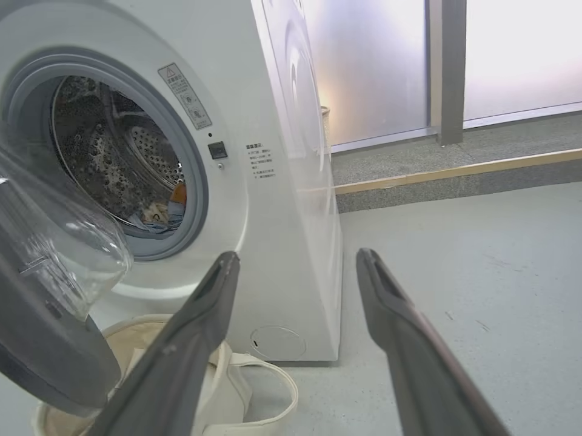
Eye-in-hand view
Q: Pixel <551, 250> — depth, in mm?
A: 731 millimeters.
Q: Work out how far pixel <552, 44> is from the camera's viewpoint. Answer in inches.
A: 39.9 inches.
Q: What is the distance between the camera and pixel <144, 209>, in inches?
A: 24.7 inches.
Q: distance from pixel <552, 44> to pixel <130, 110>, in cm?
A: 143.2 centimeters.
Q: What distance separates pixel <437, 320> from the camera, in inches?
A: 25.4 inches.
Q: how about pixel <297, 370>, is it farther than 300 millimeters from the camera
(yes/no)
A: Yes.
